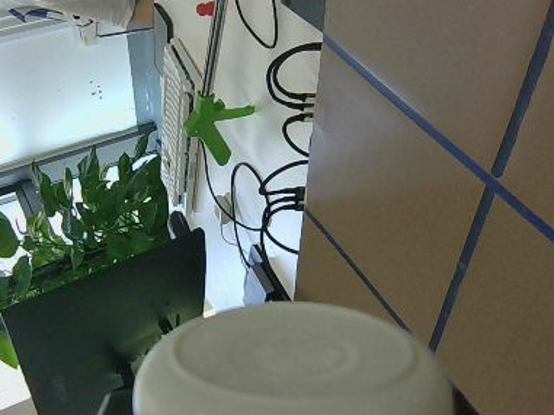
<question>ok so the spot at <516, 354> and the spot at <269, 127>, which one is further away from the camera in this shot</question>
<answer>the spot at <269, 127></answer>
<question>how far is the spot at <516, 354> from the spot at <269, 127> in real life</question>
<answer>around 55.5 cm</answer>
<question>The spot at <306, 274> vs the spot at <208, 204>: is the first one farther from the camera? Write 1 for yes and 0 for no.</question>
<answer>0</answer>
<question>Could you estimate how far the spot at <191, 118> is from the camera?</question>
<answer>around 101.3 cm</answer>
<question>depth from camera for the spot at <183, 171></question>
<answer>around 141.7 cm</answer>
